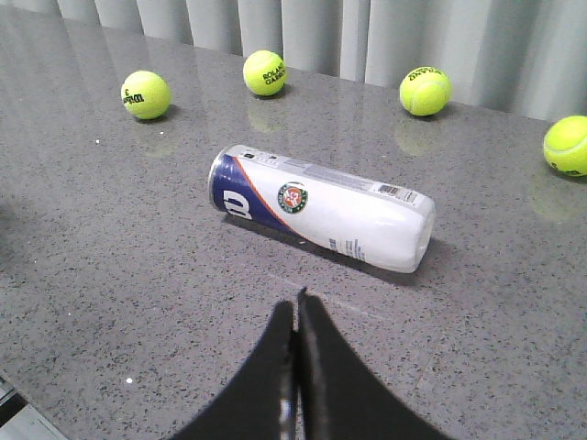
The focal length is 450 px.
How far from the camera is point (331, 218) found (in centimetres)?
37.9

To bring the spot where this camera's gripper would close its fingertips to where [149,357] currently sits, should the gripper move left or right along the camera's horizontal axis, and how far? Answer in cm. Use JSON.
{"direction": "left", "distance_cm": 11.2}

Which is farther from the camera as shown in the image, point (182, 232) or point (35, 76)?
point (35, 76)

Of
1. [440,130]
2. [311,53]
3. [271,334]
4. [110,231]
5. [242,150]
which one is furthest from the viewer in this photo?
[311,53]

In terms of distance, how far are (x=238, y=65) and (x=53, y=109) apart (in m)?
0.32

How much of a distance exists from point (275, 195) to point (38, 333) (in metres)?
0.23

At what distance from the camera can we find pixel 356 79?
2.482 feet

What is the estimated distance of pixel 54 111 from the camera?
2.310 feet

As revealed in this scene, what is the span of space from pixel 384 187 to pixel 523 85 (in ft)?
1.28

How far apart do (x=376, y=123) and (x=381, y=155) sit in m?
0.09

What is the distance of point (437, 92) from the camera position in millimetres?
609

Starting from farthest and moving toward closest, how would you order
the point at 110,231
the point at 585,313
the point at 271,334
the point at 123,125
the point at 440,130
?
1. the point at 123,125
2. the point at 440,130
3. the point at 110,231
4. the point at 585,313
5. the point at 271,334

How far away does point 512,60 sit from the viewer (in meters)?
0.64

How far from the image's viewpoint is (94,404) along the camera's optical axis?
0.32m

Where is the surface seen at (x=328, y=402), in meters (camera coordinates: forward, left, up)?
(0.070, -0.006, -0.030)

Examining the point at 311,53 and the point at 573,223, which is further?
the point at 311,53

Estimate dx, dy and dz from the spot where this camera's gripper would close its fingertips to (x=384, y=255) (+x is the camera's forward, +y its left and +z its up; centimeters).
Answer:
(24.9, -7.3, -0.5)

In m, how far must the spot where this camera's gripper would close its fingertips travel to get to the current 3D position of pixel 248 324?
0.26

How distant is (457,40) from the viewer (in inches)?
25.37

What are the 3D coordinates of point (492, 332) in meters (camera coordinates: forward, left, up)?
(0.355, -0.158, -0.096)

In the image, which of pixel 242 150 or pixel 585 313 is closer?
pixel 585 313

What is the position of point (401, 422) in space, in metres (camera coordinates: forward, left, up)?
(0.064, -0.016, -0.030)

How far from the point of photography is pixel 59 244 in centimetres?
45.7

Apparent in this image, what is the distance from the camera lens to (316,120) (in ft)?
2.13

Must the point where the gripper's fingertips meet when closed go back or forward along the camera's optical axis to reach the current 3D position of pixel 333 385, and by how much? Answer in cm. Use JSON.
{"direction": "back", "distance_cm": 4.2}

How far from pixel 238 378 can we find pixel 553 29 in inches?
26.14

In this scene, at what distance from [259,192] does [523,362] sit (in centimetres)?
24.9
